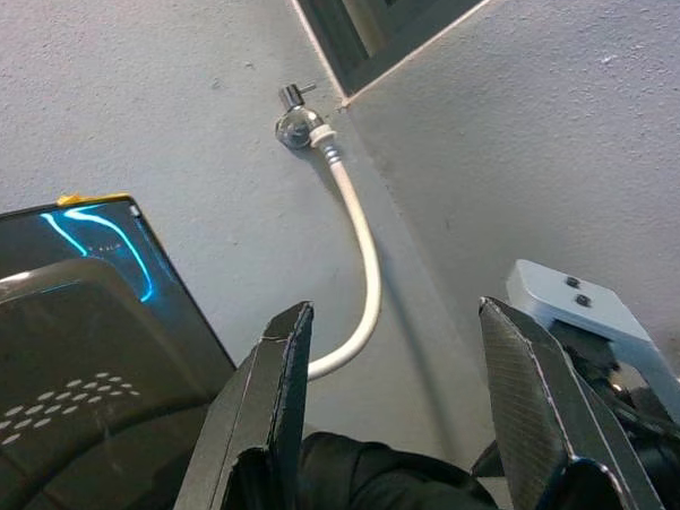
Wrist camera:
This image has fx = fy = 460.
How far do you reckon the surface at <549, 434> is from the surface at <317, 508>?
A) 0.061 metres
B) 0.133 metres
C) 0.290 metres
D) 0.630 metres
C

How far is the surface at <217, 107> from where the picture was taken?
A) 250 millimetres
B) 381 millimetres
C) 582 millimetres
C

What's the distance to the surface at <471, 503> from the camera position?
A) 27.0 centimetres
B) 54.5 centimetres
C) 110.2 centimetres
A

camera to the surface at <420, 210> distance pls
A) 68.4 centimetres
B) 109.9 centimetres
A

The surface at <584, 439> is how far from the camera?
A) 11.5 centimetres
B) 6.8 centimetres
B

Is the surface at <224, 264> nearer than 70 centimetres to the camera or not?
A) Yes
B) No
A

